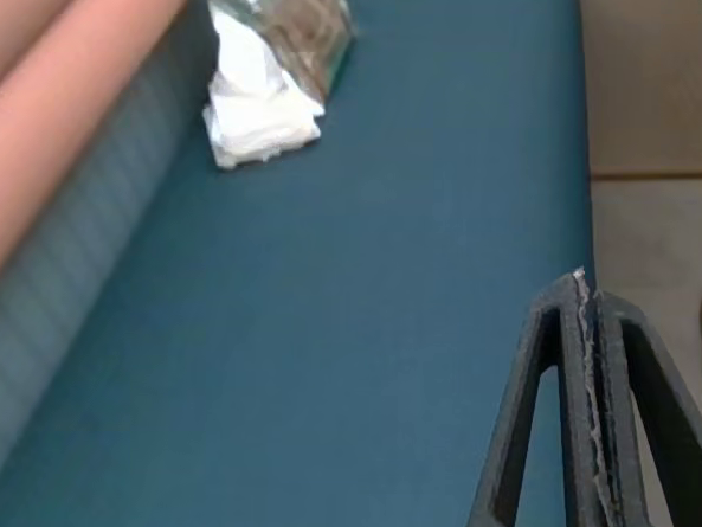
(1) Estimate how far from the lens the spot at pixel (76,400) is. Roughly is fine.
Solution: The z-distance from the camera to the spot at pixel (76,400) is 0.75 m.
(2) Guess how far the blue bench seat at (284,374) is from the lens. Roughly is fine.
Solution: The blue bench seat at (284,374) has a depth from the camera of 0.72 m.
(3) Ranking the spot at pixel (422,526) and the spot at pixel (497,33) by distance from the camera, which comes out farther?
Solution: Out of the spot at pixel (422,526) and the spot at pixel (497,33), the one further from the camera is the spot at pixel (497,33).
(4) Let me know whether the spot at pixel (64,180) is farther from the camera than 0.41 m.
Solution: yes
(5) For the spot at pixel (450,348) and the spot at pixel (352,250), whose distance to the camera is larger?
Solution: Of the two, the spot at pixel (450,348) and the spot at pixel (352,250), the farther is the spot at pixel (352,250).
